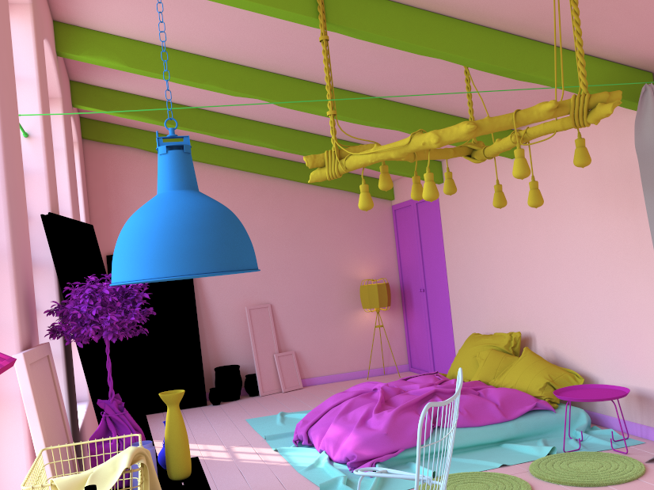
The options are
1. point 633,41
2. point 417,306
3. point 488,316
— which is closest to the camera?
point 633,41

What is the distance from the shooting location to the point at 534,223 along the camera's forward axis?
23.7 feet

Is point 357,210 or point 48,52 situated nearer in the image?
point 48,52

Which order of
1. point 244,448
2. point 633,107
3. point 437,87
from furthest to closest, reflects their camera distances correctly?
1. point 244,448
2. point 437,87
3. point 633,107

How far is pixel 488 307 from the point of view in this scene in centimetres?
831

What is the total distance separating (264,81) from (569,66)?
280 centimetres

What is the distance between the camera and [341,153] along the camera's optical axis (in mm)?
4717

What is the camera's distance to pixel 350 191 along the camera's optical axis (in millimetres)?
10658

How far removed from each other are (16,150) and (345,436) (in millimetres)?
4053

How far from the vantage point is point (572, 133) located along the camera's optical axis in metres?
6.51

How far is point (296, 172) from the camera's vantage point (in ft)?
34.2

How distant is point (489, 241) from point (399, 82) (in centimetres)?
250

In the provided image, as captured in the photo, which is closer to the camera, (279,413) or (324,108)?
(324,108)

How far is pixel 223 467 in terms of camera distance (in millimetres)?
6302

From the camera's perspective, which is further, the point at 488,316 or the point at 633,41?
the point at 488,316

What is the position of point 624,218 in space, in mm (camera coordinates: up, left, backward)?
(219, -2497, -5951)

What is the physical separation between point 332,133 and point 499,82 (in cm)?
217

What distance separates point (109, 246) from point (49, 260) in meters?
5.43

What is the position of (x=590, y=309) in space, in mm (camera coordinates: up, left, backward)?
(-597, -2416, -6488)

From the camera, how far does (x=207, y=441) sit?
7402 mm

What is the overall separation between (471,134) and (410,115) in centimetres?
308

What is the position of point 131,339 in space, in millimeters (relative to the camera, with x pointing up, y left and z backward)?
(-1294, 2657, -9496)

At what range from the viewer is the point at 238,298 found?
10.2 m
